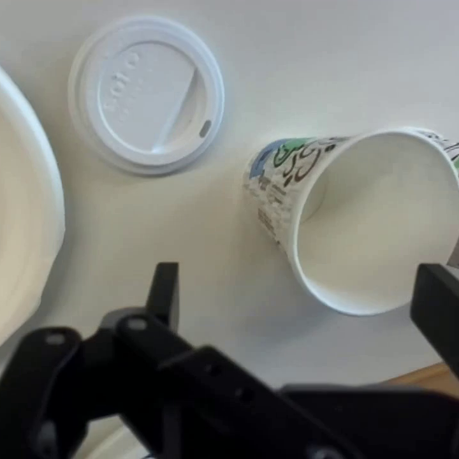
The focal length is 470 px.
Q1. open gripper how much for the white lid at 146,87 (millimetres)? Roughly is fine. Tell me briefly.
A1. Probably around 89 millimeters.

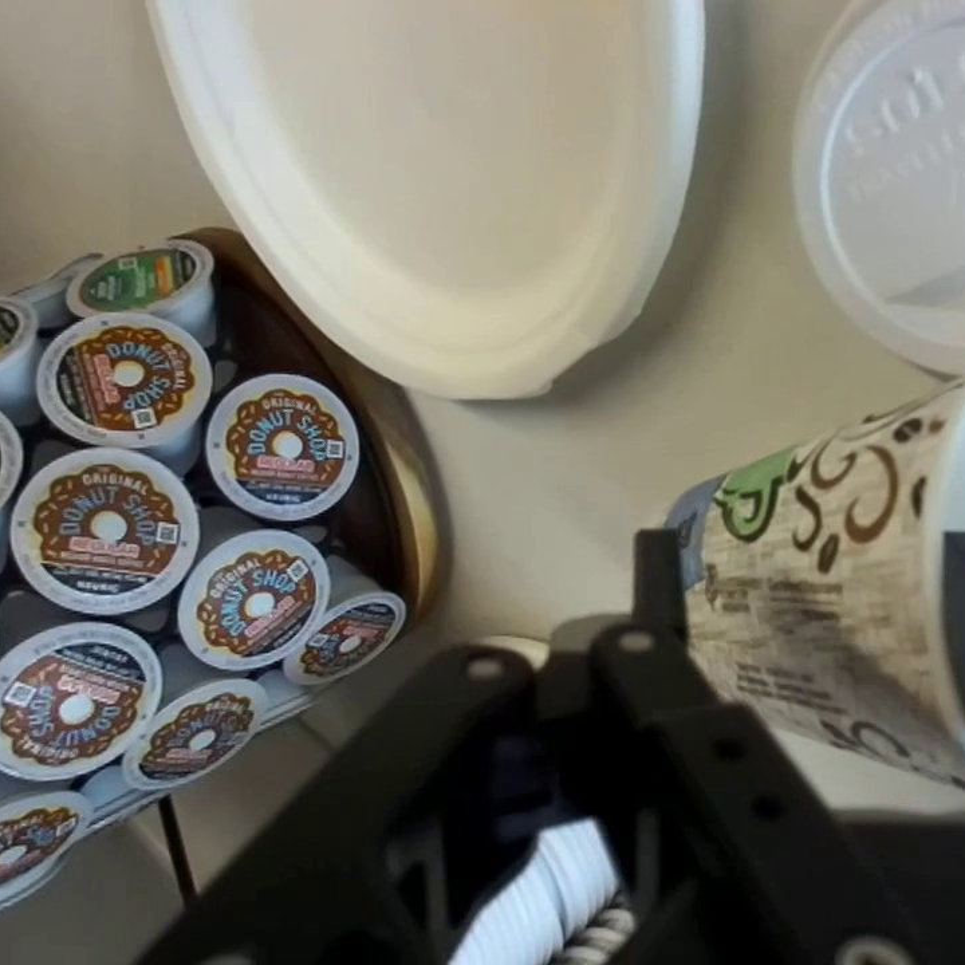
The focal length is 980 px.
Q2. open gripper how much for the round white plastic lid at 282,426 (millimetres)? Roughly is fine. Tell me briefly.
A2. Probably around 51 millimeters.

